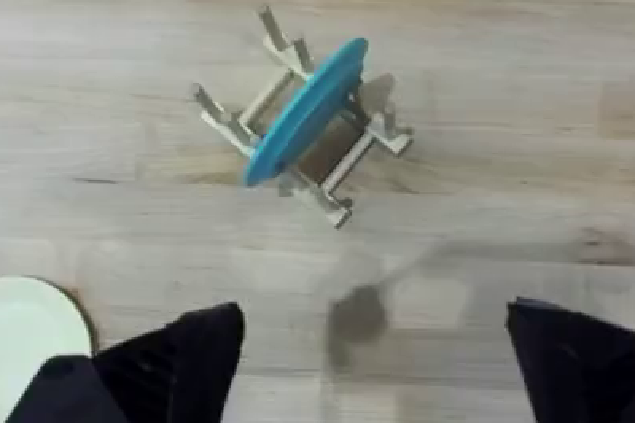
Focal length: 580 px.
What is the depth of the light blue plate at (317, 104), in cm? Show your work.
Real span: about 10.5 cm
Edge pixels: (250, 185), (367, 42)
Span in pixels = sqrt((367 - 250)^2 + (185 - 42)^2) = 185 px
Distance = focal length * real span / span in pixels = 580 * 10.5 / 185 = 32.9 cm
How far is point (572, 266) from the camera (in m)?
0.410
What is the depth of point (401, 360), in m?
0.411
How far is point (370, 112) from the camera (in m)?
0.423
